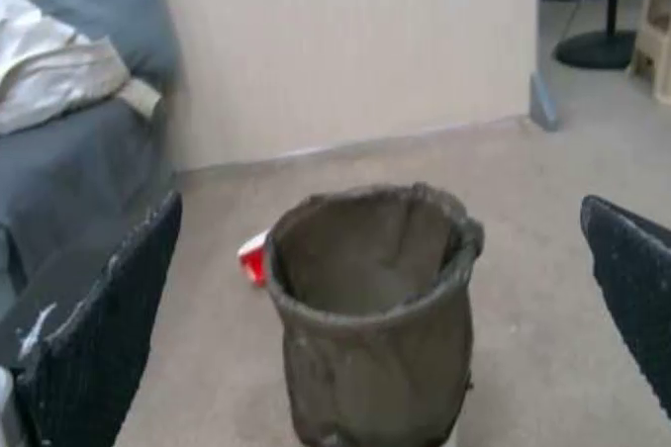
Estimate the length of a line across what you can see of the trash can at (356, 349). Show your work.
True size ≈ 21.2 cm
Edges: (283, 342), (469, 360)
Size in the image = √((469 - 283)² + (360 - 342)²) = 187 px
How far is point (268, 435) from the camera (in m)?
0.732
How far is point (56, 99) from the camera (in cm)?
110.8
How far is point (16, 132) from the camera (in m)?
1.093
